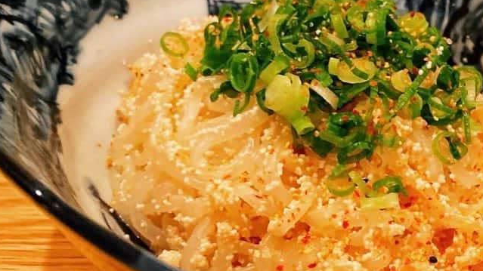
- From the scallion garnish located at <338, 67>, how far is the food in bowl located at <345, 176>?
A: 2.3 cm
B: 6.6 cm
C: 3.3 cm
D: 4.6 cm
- A
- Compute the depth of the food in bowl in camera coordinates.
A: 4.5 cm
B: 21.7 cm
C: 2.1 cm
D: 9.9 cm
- B
